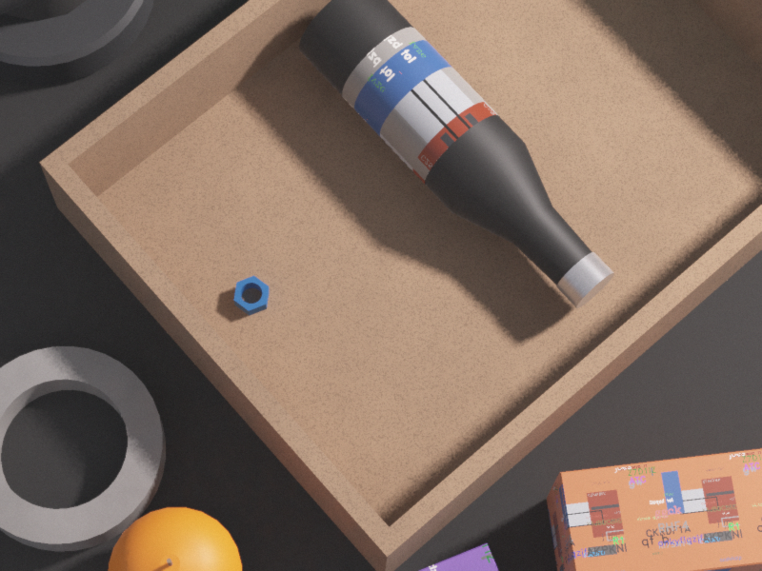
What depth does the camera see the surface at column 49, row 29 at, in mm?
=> 1177
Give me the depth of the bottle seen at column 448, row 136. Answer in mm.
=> 1132
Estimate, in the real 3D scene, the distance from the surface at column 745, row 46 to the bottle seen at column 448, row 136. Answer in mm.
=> 213
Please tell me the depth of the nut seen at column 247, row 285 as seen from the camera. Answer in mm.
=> 1155
